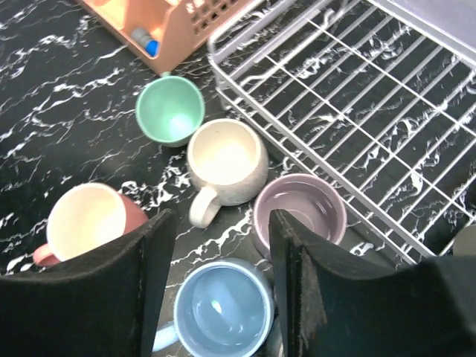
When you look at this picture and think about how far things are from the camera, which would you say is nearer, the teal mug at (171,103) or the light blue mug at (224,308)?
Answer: the light blue mug
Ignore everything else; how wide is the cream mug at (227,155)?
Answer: approx. 8.6 centimeters
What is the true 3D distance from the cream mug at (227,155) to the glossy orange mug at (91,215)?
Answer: approx. 16.6 centimeters
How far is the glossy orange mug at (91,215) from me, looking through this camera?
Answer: approx. 32.1 centimeters
